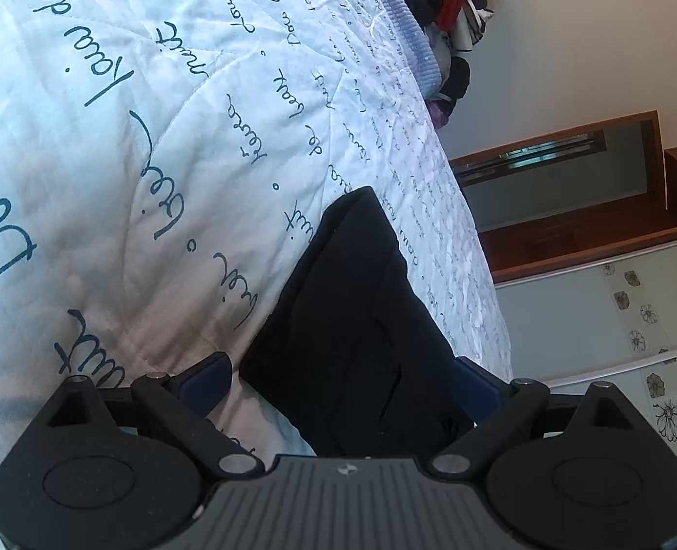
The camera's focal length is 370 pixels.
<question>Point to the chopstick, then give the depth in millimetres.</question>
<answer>I can't find the chopstick in this picture.</answer>
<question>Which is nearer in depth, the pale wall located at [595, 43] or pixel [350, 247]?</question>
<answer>Looking at the pale wall located at [595, 43] and pixel [350, 247], what sits nearer the lens is pixel [350, 247].</answer>
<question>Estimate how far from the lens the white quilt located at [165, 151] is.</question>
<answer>The z-distance from the camera to the white quilt located at [165, 151] is 132 mm.</answer>
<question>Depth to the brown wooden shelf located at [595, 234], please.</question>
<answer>Seen from the camera, the brown wooden shelf located at [595, 234] lies at a depth of 2230 mm.</answer>
